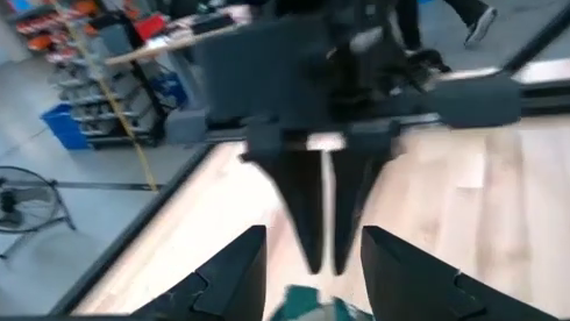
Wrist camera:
Less than 200 cm from the camera: is that where the surface at column 102, row 88 is? Answer yes or no. -> No.
What's the range from the camera to the surface at column 205, row 273, in cm? -> 7.4 cm.
How far off is the surface at column 485, row 266 from whoever took this picture, in cm? -> 39.2 cm.
Depth comparison between the surface at column 539, row 240 and the surface at column 299, row 266: which is farther? -> The surface at column 299, row 266.
i need the depth for the surface at column 528, row 211
[cm] -> 43.6 cm.
Estimate how far from the lens the surface at column 199, row 247 is. [cm] -> 57.2 cm.
Estimate the true distance between the surface at column 199, row 247 and the surface at column 299, row 266. [cm] -> 17.8 cm.
What's the distance between the surface at column 539, row 240 and the surface at column 205, row 273, in cm? -> 44.0 cm.
